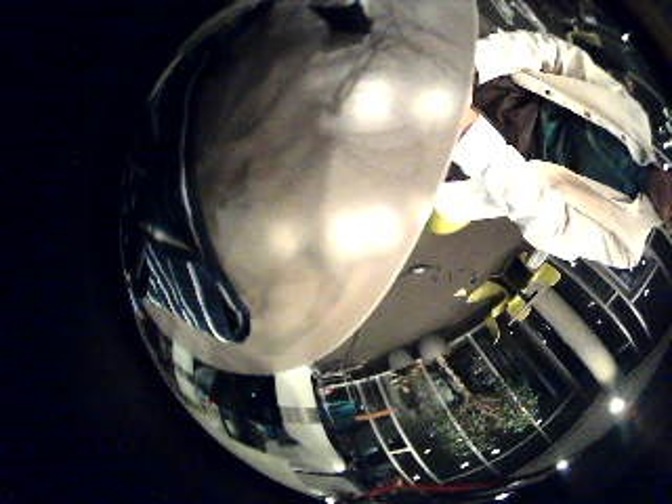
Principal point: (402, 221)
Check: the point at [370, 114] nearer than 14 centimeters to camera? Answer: yes
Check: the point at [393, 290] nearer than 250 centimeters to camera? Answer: yes
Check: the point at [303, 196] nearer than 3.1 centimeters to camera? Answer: no
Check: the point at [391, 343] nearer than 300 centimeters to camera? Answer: yes
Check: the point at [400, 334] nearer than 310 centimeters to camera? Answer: yes
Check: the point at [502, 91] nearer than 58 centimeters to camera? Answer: yes
